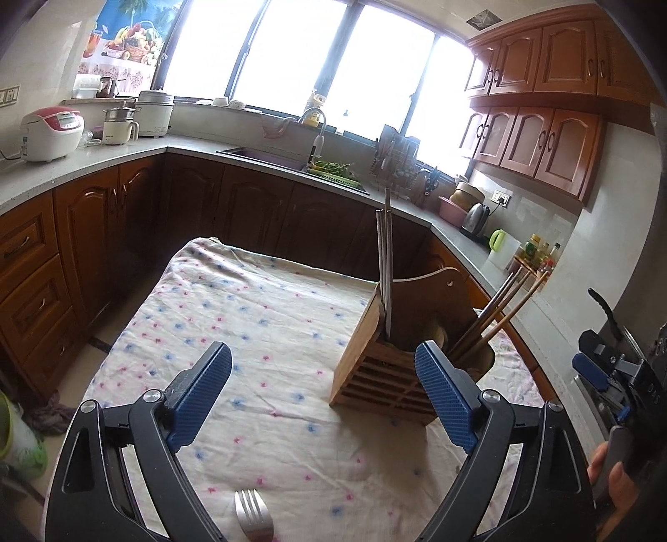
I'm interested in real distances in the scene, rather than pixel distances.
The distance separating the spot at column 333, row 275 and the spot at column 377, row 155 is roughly 46.9 inches.
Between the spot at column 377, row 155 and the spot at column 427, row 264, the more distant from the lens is the spot at column 377, row 155.
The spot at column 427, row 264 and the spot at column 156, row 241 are 59.2 inches apart.
